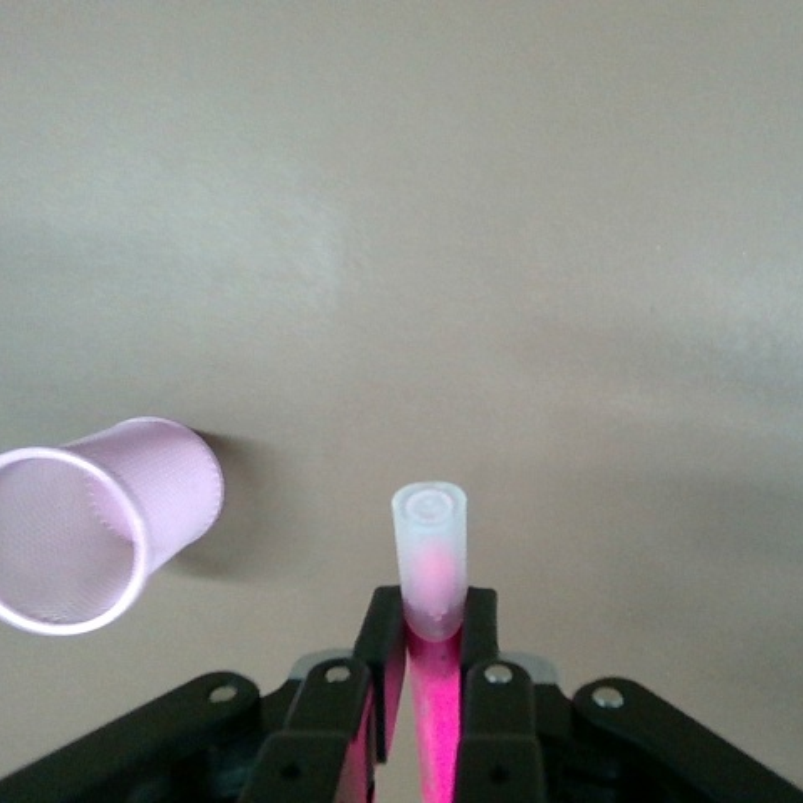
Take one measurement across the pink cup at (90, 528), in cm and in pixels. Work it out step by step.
Actual size ≈ 8.3 cm
Edges: (68, 444), (114, 617)
Apparent size = √((114 − 68)² + (617 − 444)²) = 179 px
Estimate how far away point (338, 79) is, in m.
0.346
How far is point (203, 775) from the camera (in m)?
0.106
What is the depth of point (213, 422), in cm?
37.9
